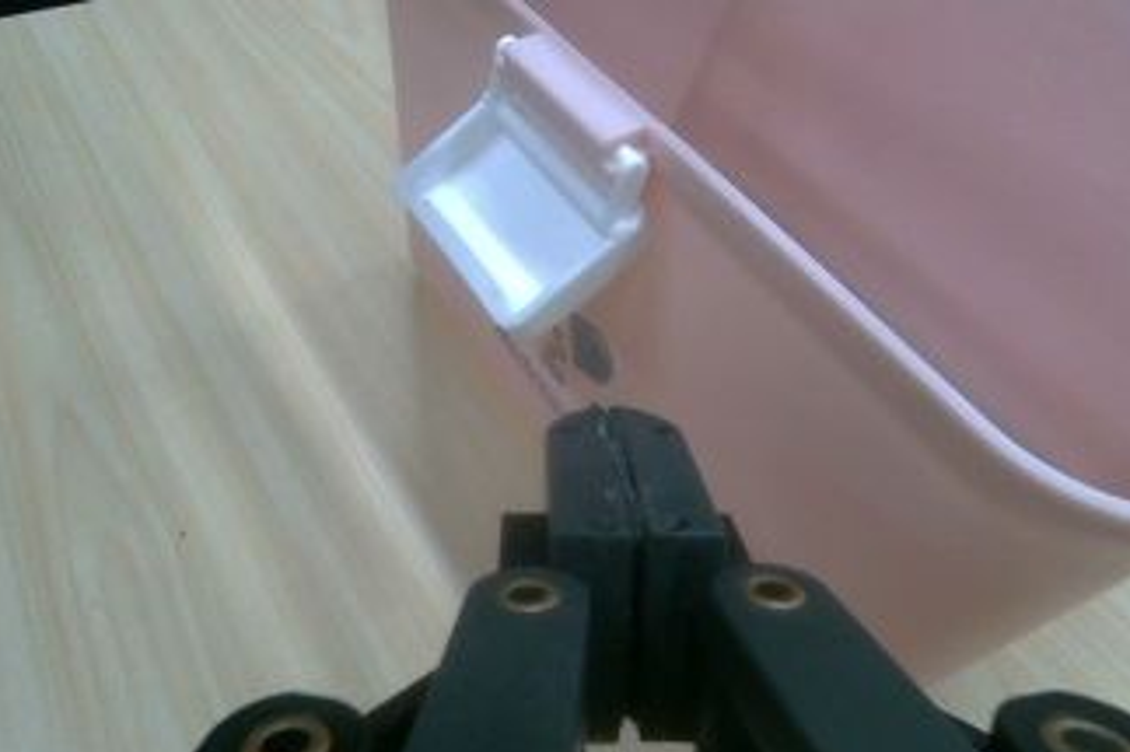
Prompt: Would a 0.02 m gap between the fingers be wide enough for the white latch?
Response: No

Prompt: Versus the white latch, is the box located at column 911, row 267 further right or further left in the image?
Response: Right

Prompt: Is the white latch farther from the camera than the box located at column 911, row 267? Answer farther if so, closer if not.
Response: Closer

